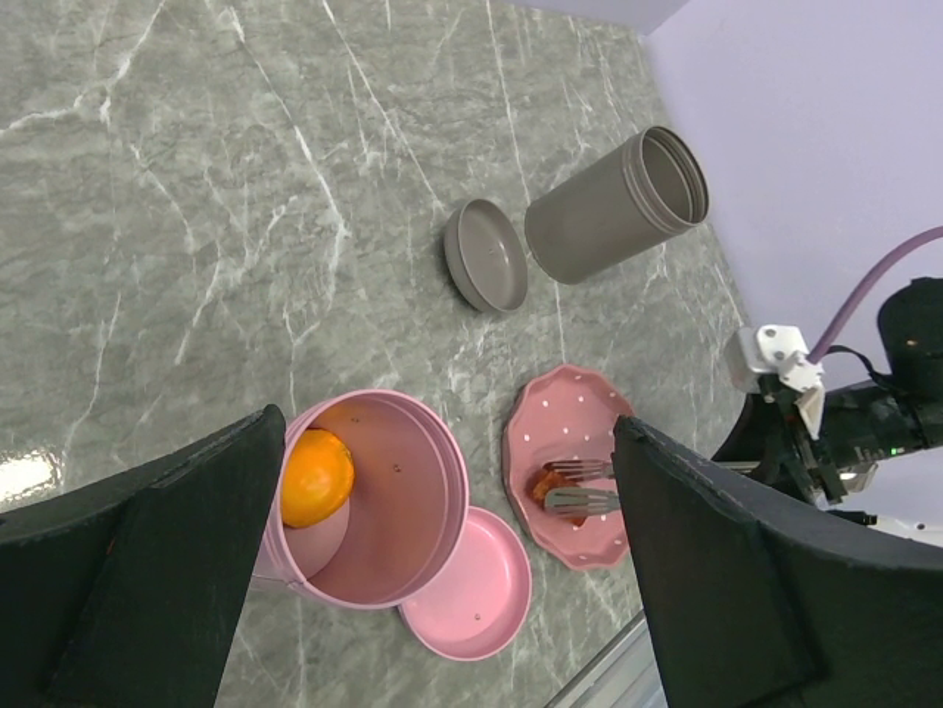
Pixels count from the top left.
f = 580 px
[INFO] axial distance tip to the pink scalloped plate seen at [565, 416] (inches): 9.5
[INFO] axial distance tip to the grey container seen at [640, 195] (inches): 14.1
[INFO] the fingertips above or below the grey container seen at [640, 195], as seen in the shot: below
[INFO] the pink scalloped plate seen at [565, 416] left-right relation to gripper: right
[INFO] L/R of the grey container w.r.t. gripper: right
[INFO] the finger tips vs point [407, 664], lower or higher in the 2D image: higher
